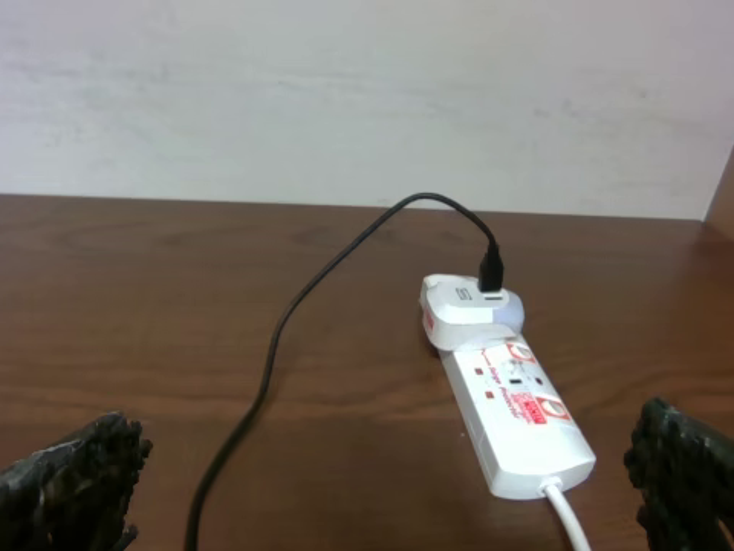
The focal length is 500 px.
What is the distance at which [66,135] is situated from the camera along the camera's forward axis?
54.5 centimetres

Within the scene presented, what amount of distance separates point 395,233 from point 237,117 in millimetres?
220

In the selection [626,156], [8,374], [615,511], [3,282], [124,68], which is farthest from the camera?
[626,156]

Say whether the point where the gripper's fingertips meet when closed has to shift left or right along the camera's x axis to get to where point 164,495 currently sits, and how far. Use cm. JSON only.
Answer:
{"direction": "left", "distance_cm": 11.0}

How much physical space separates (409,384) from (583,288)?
0.807 feet

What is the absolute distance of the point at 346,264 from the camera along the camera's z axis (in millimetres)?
504

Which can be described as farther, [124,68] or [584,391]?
[124,68]

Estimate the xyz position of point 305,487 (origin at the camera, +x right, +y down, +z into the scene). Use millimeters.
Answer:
(-35, 119, 279)

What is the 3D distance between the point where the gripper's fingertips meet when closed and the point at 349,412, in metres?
0.243

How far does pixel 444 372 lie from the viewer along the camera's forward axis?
37.3 cm

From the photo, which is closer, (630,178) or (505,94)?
(505,94)

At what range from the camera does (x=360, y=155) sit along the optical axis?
23.40 inches

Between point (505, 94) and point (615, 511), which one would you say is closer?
point (615, 511)

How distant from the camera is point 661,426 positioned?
0.278 feet

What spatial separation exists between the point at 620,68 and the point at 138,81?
546mm

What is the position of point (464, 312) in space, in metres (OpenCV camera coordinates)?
(0.068, 0.026, 0.344)

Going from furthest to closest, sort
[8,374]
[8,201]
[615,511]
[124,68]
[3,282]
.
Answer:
[8,201] > [124,68] > [3,282] > [8,374] > [615,511]

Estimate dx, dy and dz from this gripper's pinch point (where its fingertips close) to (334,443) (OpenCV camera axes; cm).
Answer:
(-2.1, 7.0, 21.4)

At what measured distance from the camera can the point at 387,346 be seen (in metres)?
0.394

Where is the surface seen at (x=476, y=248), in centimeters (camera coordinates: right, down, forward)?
(12.3, -3.0, 55.6)

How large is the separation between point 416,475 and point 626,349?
0.234m

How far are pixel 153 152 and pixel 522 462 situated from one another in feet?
1.646

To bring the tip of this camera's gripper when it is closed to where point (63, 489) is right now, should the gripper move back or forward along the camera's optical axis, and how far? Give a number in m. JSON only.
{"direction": "back", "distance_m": 0.021}

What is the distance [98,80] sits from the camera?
0.522 meters

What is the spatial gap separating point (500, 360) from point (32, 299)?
0.377 m

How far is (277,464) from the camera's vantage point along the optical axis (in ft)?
0.954

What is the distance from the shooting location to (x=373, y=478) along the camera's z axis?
289 mm
